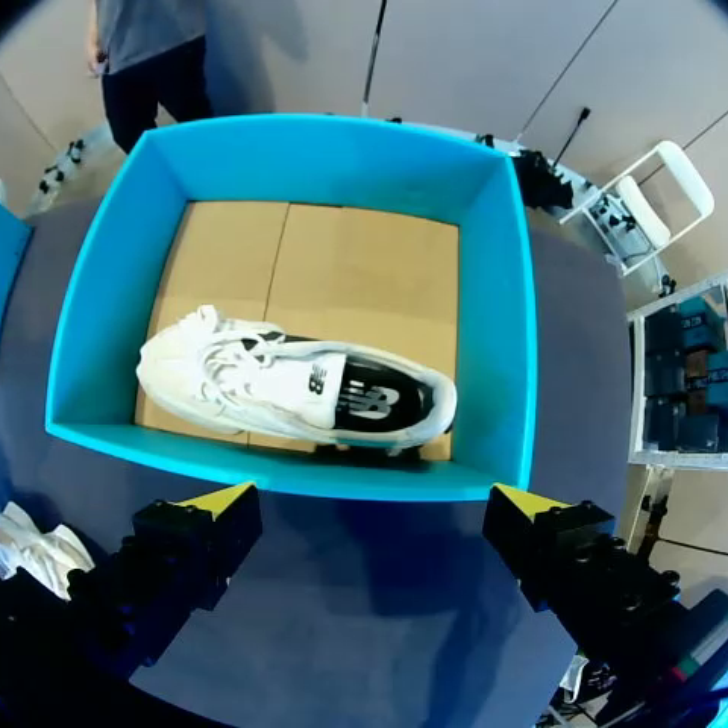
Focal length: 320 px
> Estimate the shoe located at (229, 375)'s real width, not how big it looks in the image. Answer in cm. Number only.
7.0
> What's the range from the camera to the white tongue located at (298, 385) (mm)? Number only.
217
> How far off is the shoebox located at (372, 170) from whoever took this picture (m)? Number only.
0.282
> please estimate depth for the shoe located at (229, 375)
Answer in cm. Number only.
22.5
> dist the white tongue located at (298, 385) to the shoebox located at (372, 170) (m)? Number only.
0.233
